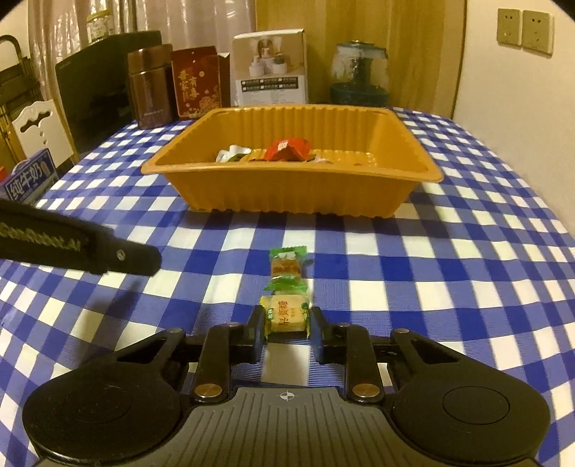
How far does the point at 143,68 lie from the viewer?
0.42 m

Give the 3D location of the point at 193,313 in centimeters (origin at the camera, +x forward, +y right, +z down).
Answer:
(18.4, -6.8, 4.7)

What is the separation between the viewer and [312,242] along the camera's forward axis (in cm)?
23.3

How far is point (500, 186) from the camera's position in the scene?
1.026 feet

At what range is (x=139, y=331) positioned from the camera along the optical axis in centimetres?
16.9

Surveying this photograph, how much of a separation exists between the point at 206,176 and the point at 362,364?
0.21 metres

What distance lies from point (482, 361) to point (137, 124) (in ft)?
2.53

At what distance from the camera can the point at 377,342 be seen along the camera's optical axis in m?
0.09

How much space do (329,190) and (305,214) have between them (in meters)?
0.04

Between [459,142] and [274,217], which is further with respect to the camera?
[459,142]

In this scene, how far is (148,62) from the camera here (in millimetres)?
416

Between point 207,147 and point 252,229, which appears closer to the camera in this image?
point 252,229

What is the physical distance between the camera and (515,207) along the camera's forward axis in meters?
0.27

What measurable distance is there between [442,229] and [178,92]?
1.829 ft

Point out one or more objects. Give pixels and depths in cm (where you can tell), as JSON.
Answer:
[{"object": "yellow candy", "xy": [285, 315], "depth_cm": 14.2}, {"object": "checked counter", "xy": [449, 273], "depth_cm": 20.0}, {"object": "orange tray", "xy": [287, 186], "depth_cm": 23.2}, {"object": "glass jar", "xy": [359, 72]}, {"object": "green candy", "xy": [286, 266], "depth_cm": 19.5}]

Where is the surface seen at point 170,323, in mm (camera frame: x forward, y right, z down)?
(177, -84, 54)

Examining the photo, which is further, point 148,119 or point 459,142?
point 148,119

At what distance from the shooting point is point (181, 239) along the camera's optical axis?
0.801 ft
